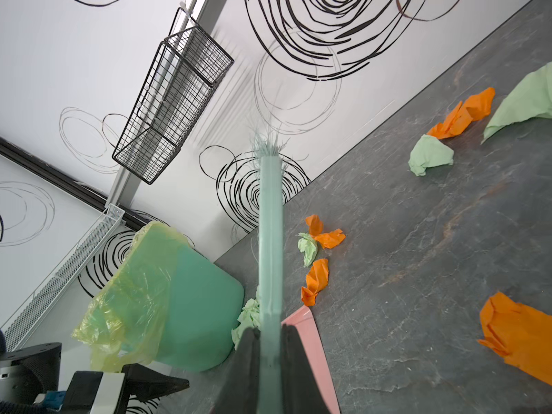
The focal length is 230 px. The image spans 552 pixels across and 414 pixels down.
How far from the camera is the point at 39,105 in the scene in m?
0.626

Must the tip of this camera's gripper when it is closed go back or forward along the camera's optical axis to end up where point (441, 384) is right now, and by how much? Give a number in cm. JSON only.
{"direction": "forward", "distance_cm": 10.9}

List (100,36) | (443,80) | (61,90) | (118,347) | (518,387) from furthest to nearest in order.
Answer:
(61,90) → (100,36) → (443,80) → (118,347) → (518,387)

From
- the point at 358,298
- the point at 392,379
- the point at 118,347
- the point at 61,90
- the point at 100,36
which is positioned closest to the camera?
the point at 392,379

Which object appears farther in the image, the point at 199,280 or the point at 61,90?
the point at 61,90

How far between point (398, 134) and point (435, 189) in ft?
0.540

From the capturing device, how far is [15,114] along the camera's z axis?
653mm

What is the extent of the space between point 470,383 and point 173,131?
0.673 meters

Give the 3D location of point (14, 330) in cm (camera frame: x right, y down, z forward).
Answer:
(-61.6, 27.2, 52.2)

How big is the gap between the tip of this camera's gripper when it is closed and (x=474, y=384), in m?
0.204

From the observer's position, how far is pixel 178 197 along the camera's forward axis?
0.801m

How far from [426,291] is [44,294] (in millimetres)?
846

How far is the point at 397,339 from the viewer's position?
0.812ft

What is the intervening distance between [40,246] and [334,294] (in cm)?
83.2

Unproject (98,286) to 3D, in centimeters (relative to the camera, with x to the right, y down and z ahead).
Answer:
(-55.4, 23.2, 70.4)

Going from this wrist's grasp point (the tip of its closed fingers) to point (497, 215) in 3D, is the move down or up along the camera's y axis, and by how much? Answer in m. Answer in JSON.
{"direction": "up", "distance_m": 0.042}

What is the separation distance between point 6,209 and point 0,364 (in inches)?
24.97

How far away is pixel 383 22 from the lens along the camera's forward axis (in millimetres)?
429

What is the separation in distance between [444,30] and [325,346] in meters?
0.536

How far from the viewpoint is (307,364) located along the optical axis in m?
0.072

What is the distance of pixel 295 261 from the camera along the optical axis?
0.474m

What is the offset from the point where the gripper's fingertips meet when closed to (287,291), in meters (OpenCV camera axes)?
(0.025, 0.100, 0.345)

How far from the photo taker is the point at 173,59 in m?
0.477

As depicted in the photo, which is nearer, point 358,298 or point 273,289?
point 273,289

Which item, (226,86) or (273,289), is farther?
(226,86)

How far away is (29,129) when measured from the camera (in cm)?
67.9

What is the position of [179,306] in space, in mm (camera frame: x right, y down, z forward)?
(-182, 176, 431)
